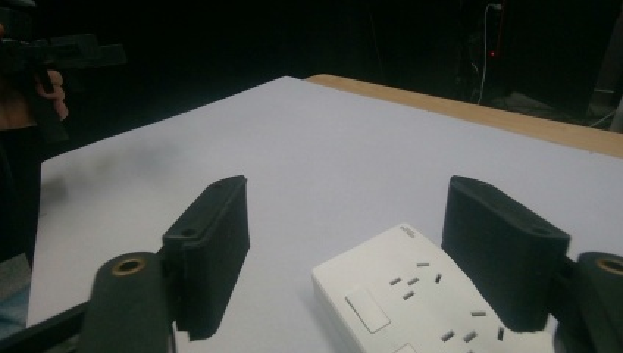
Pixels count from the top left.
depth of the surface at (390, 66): 153 cm
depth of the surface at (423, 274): 21 cm
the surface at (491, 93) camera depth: 189 cm
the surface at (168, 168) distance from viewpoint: 43 cm
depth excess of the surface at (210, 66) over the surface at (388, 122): 31 cm
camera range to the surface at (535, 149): 35 cm
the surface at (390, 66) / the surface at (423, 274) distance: 147 cm
